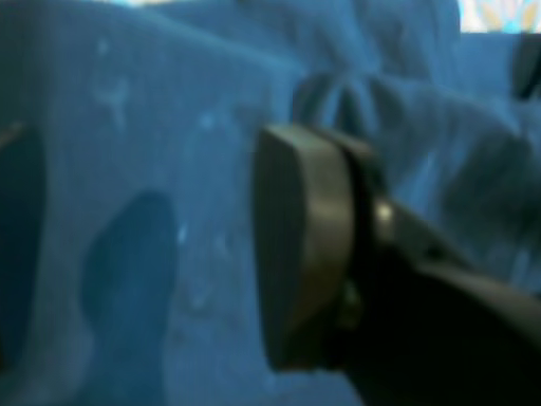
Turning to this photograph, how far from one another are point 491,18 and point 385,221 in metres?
0.250

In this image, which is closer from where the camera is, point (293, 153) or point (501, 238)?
point (293, 153)

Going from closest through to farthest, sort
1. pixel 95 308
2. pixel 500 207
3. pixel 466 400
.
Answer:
pixel 466 400
pixel 95 308
pixel 500 207

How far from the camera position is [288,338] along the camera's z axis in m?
0.096

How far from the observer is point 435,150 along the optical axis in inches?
8.66

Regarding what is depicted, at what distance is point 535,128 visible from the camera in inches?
9.72

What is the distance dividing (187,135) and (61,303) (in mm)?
66

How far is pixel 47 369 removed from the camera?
16.5 cm

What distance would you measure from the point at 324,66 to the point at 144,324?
110 mm

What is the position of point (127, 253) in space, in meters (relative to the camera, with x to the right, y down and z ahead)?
(-0.046, 0.016, 0.181)

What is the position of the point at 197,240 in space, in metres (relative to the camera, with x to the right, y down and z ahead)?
(-0.024, 0.012, 0.184)

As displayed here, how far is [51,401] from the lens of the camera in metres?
0.166

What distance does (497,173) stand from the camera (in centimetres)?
24.1

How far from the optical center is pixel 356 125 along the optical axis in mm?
206

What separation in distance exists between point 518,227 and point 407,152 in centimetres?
6.7

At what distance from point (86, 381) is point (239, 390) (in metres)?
0.057

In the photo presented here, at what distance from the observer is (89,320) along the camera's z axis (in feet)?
0.572

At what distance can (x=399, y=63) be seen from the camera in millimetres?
242

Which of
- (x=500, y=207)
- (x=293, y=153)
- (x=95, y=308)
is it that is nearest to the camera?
(x=293, y=153)

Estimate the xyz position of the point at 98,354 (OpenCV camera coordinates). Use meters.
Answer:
(-0.055, 0.048, 0.176)

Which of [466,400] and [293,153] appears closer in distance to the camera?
[466,400]

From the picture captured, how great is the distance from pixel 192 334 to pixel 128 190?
0.181 feet

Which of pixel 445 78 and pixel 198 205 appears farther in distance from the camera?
pixel 445 78
